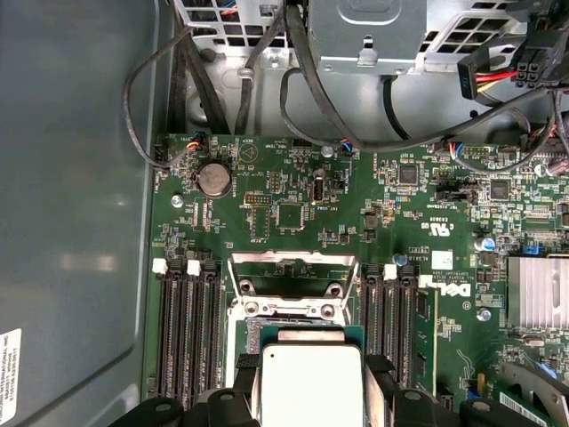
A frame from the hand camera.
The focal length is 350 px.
depth reading for the spot at x=198, y=380 (inches)	8.5
depth reading for the cpu cover @ x=293, y=268 (inches)	8.7
depth reading for the green motherboard @ x=293, y=214 (inches)	8.8
depth reading for the spot at x=492, y=221 (inches)	8.7
depth reading for the spot at x=412, y=98 (inches)	9.5
